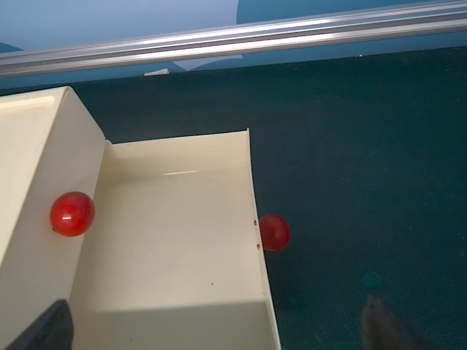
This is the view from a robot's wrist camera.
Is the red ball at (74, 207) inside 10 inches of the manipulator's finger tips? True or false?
true
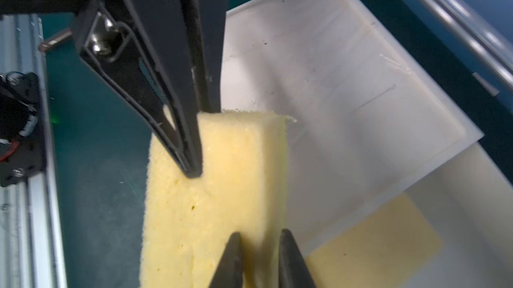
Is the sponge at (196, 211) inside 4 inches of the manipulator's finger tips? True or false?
true
